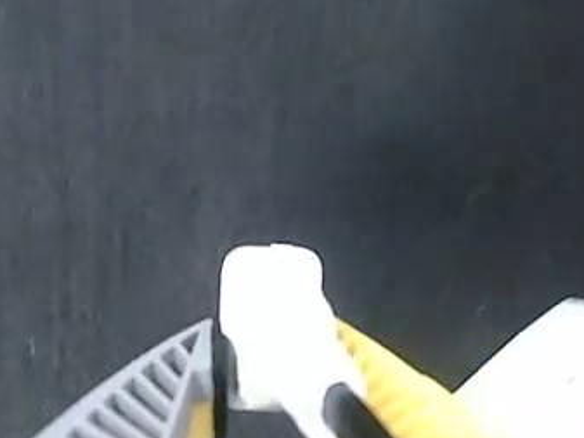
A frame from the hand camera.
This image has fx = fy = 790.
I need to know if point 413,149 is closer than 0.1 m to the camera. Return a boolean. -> False
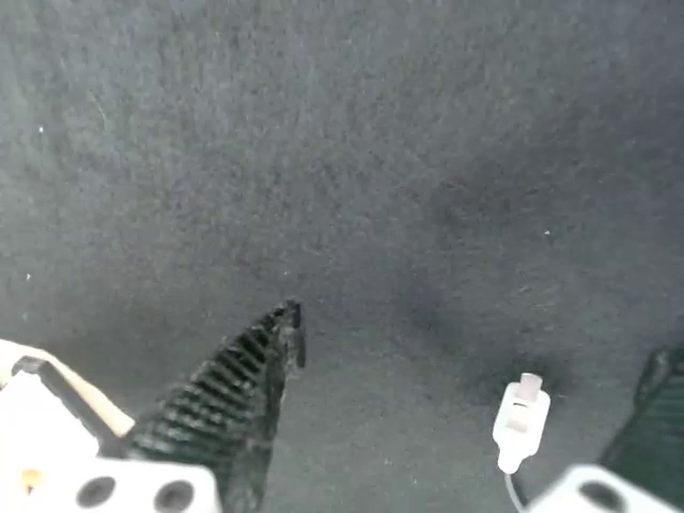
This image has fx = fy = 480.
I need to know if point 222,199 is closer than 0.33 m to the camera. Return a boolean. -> True
